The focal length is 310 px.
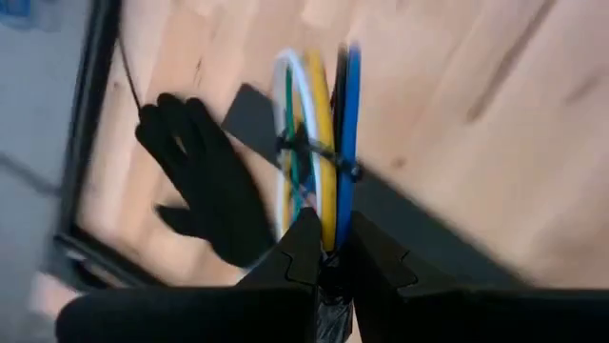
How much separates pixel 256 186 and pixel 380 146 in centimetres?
13.2

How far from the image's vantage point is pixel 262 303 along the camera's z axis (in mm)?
34

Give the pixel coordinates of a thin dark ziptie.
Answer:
(319,151)

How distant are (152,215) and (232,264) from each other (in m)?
0.12

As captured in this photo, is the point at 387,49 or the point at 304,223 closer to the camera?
the point at 304,223

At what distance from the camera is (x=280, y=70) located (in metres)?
0.29

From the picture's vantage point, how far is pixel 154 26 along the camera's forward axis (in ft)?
1.04

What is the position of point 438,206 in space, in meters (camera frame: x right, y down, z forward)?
(0.121, 0.029, 0.282)

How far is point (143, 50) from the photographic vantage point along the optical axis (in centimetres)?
32.7

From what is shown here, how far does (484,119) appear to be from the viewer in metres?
0.26

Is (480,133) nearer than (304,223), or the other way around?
(304,223)

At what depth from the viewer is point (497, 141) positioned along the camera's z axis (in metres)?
0.26

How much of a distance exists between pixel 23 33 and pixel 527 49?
20.99 inches

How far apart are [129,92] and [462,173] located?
0.35 meters

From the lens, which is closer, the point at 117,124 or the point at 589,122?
the point at 589,122

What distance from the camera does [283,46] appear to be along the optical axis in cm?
29.0

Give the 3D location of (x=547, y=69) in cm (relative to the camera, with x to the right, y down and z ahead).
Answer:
(19.1, -8.3, 24.2)

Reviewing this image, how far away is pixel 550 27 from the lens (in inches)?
9.28
